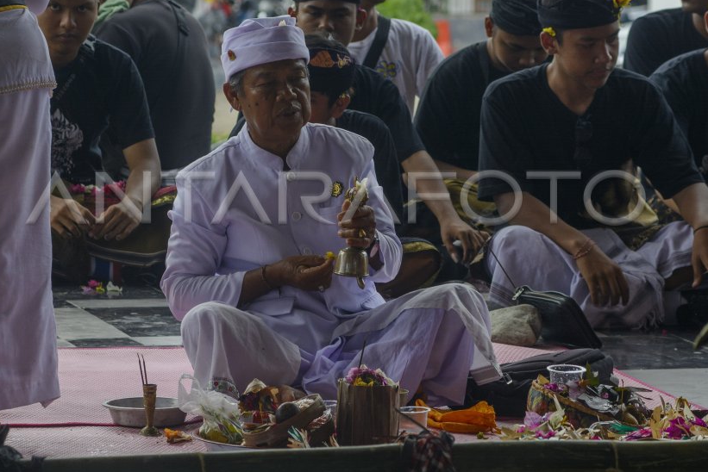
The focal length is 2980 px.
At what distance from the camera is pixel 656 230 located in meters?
12.8

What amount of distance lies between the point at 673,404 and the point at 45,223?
1.83 meters

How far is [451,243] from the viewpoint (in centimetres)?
1159

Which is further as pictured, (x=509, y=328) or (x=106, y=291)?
(x=106, y=291)

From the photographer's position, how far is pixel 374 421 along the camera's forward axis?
305 inches

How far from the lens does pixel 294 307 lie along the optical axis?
8.99 metres

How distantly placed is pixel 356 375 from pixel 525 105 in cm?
460

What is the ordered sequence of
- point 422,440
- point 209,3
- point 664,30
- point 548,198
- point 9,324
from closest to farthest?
point 422,440 < point 9,324 < point 548,198 < point 664,30 < point 209,3

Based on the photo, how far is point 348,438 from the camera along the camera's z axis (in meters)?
7.77

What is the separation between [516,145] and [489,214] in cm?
89

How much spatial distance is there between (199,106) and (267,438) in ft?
25.7

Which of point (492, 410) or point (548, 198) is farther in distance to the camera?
point (548, 198)

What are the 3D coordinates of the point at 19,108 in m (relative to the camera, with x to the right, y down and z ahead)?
(-0.90, -0.34, 7.98)

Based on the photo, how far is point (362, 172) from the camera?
30.5 feet

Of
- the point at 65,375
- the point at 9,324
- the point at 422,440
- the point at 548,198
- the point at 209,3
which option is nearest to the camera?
the point at 422,440

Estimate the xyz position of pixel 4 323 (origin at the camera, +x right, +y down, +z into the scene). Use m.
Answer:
(-0.93, 0.23, 7.96)

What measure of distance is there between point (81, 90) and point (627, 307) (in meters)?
2.76

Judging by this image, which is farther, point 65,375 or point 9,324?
point 65,375

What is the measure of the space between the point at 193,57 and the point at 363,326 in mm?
6530

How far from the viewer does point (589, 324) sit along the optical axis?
11.4 meters

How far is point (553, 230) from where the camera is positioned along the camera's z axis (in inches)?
474

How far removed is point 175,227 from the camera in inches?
353

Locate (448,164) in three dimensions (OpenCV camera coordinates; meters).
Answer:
(0.44, -0.33, 13.73)
